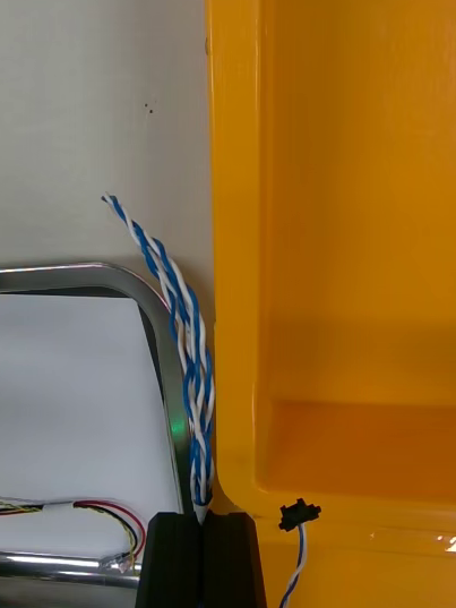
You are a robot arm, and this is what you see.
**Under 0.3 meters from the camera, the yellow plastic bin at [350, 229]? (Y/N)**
Y.

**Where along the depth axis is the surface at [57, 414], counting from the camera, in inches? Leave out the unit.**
10.6

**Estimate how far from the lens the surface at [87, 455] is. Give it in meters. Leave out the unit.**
0.278

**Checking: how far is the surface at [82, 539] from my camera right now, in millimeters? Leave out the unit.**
308

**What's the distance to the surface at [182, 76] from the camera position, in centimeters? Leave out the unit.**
19.9

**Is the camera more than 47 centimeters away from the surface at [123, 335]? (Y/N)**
N.

